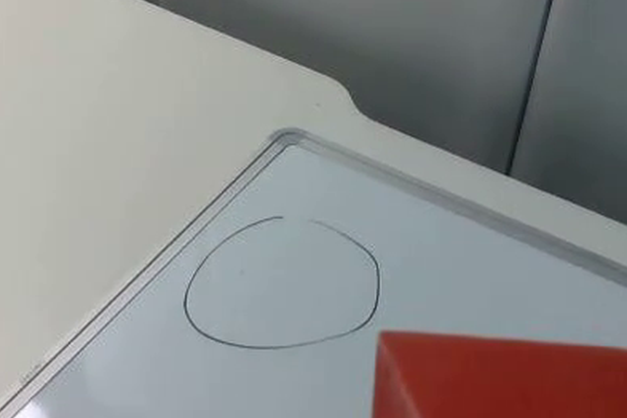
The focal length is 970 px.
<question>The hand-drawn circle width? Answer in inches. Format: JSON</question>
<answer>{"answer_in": 5.1}</answer>
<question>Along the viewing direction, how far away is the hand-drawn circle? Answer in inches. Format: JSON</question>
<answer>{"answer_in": 26.5}</answer>
